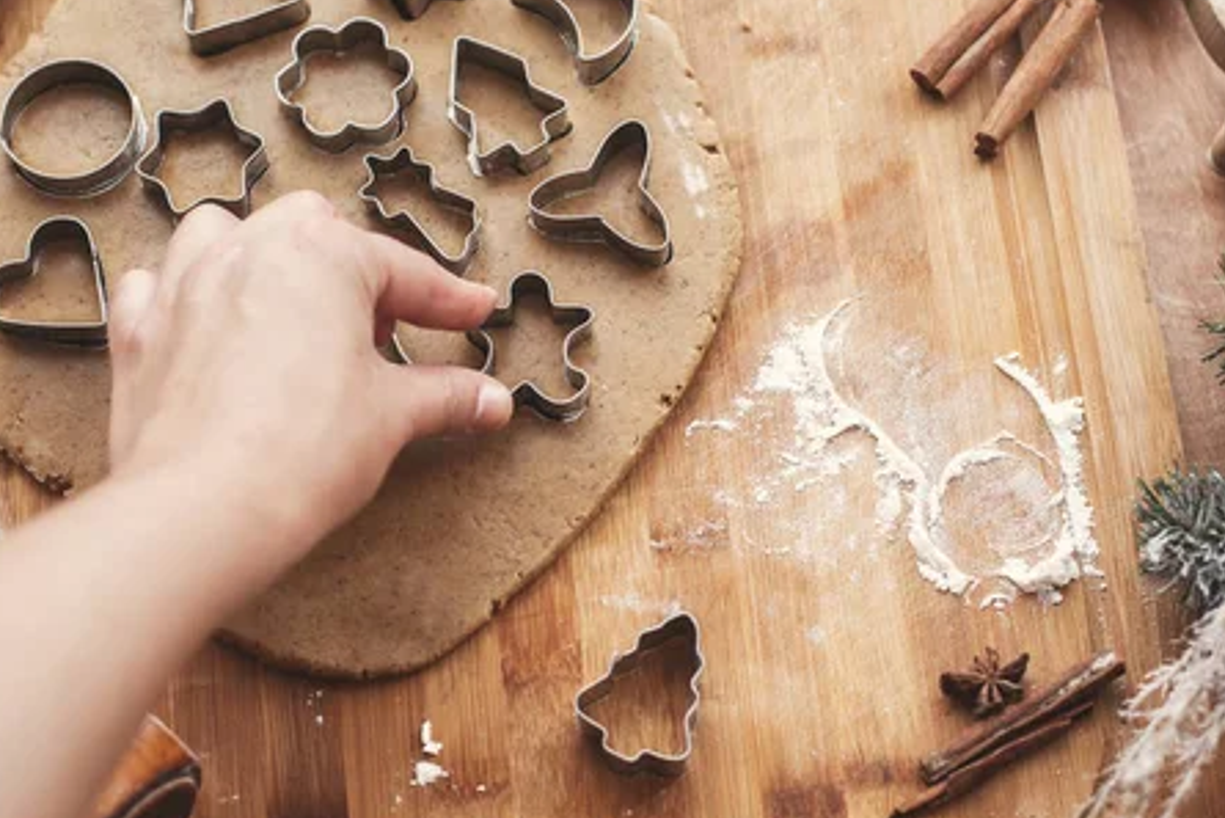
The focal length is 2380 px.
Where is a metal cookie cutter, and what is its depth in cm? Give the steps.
Location: (626, 667)
Endpoints: (620, 772), (678, 612)
Span in pixels = sqrt((678 - 620)^2 + (772 - 612)^2) = 170 px
Real span: about 5.7 cm
Distance from the camera = focal length * real span / span in pixels = 2380 * 5.7 / 170 = 79.8 cm
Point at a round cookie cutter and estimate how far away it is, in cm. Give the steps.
Location: (72, 78)
Endpoints: (31, 70), (116, 183)
Span in pixels = sqrt((116 - 31)^2 + (183 - 70)^2) = 141 px
Real span: about 5.0 cm
Distance from the camera = focal length * real span / span in pixels = 2380 * 5.0 / 141 = 84.4 cm
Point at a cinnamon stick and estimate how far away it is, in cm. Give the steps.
Location: (1028, 717)
Endpoints: (923, 778), (1121, 662)
Span in pixels = sqrt((1121 - 923)^2 + (778 - 662)^2) = 229 px
Real span: about 7.6 cm
Distance from the camera = focal length * real span / span in pixels = 2380 * 7.6 / 229 = 79.0 cm
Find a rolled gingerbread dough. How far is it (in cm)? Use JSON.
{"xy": [441, 486], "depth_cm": 80.8}
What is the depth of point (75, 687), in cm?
59.8
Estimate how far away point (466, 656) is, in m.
0.80
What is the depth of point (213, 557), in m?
0.64
